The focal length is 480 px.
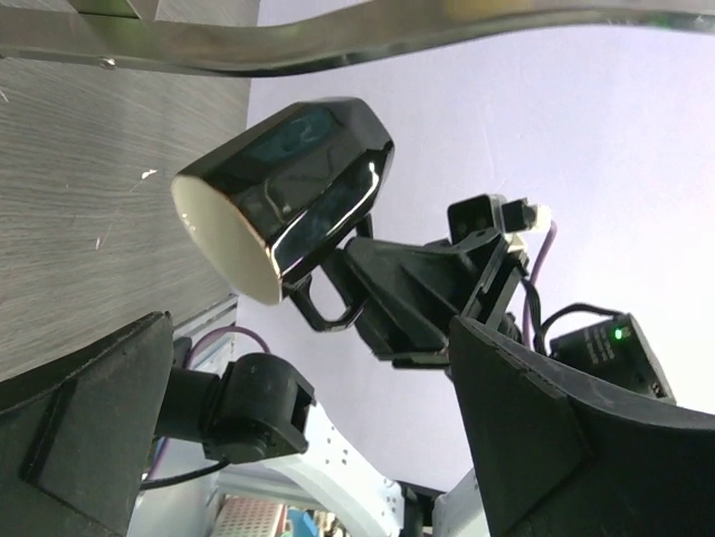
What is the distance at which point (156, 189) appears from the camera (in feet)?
1.362

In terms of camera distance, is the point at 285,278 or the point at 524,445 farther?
the point at 285,278

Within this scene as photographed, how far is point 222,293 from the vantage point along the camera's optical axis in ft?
2.164

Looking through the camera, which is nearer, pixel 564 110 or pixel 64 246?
pixel 64 246

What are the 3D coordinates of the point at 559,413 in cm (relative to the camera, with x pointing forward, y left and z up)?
(8.4, -3.4, -2.5)

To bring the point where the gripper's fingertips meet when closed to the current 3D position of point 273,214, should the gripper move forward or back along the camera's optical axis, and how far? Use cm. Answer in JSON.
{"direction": "forward", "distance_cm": 7.6}

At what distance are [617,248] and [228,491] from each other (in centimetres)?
69.9

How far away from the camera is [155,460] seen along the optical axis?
1.541 feet

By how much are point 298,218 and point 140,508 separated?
39.0 centimetres

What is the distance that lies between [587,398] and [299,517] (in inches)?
40.32

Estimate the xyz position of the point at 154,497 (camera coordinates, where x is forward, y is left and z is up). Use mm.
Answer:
(491, 215, -243)

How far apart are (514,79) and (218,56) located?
1.942 feet

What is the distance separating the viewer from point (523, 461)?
0.098 meters

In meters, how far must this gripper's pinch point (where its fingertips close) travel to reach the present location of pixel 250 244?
0.092

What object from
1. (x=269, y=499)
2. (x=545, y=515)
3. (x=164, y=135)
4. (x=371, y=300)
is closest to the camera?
(x=545, y=515)

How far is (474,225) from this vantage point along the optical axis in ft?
1.232

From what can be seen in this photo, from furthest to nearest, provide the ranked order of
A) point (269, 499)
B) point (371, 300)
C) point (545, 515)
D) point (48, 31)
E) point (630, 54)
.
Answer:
1. point (269, 499)
2. point (630, 54)
3. point (371, 300)
4. point (48, 31)
5. point (545, 515)

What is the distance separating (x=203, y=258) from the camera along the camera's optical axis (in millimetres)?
562

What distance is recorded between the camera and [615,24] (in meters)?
0.154

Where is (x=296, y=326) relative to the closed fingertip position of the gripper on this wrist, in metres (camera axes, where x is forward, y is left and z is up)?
(0.594, 0.080, -0.070)

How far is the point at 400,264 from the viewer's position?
0.284m

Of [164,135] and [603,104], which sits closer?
[164,135]

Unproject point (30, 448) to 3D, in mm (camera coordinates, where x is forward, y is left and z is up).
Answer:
(71, 52, -28)

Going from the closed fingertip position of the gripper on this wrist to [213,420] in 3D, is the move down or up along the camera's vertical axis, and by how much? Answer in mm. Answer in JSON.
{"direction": "down", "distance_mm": 108}

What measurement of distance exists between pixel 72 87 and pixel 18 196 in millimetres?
79

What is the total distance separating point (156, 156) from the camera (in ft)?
1.336

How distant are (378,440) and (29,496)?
2.390 feet
